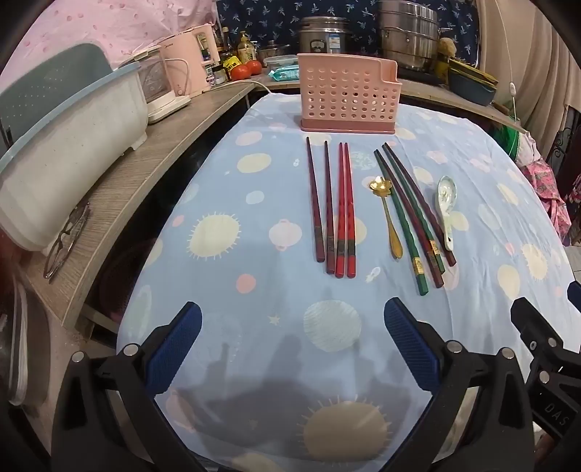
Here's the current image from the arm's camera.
What distance separates the light blue patterned cloth located at (254, 203) from the camera? Reply in plain English.
270 millimetres or so.
how about the wooden counter located at (153, 153), is it farther than 500 millimetres from the camera
True or false?
false
Estimate depth: point (283, 412). Reply in plain English.
Depth: 132 millimetres.
Distance of the pink perforated utensil holder located at (347, 93) from the lens? Reply in plain English.
Looks like 316 millimetres.
Compare the depth of the gold flower spoon located at (389, 218) and the pink kettle located at (191, 62); which is closer to the camera? Reply in plain English.
Should be the gold flower spoon.
How far back from the lens is the white ceramic spoon located at (447, 207)? Reply in plain English.
About 240 millimetres.
How much is the distance from the white ceramic spoon located at (447, 207) to the gold flower spoon located at (389, 218)? Reply in plain English.
The distance is about 95 millimetres.
How far is the light blue patterned cloth located at (254, 203) away from the pink kettle located at (191, 62)? Reply in plain English.
roughly 602 millimetres
